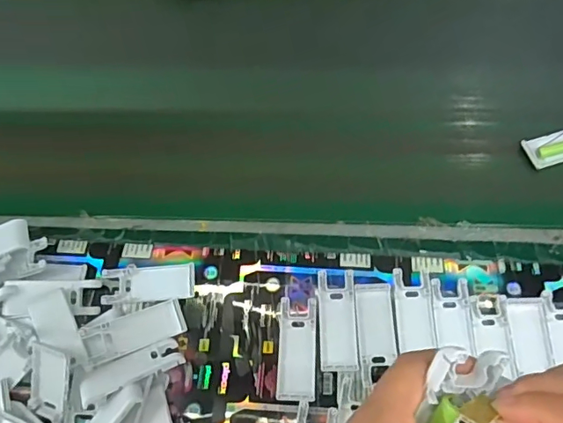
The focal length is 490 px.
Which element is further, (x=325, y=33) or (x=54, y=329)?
(x=325, y=33)

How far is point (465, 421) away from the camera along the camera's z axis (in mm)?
231

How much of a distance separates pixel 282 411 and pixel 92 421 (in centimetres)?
18.9

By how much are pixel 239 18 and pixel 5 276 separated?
1.664 feet

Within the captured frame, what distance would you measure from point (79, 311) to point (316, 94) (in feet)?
1.543

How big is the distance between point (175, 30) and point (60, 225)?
375 millimetres

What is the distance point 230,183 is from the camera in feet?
2.660

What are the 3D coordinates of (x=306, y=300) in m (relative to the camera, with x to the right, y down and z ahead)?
(0.027, 0.097, 0.539)

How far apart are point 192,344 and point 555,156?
49.1 centimetres

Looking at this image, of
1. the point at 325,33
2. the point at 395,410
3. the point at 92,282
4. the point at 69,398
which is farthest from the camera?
the point at 325,33

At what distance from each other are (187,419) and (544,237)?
0.443 m

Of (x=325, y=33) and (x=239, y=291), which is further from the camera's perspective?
(x=325, y=33)

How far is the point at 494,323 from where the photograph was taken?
52.3 cm

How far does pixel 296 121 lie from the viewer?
0.786m

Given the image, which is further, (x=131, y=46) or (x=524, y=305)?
(x=131, y=46)

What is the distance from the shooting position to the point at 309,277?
0.548m

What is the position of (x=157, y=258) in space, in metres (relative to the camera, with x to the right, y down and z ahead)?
(-0.143, 0.054, 0.567)

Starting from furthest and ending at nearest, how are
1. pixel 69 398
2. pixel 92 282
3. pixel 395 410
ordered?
pixel 92 282 > pixel 69 398 > pixel 395 410

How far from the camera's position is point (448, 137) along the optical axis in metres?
0.723

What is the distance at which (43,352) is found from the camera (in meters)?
0.490

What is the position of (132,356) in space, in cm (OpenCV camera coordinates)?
(-15.8, 15.3, 52.1)

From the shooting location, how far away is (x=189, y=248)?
57.6cm

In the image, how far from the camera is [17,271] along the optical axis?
54.1 cm
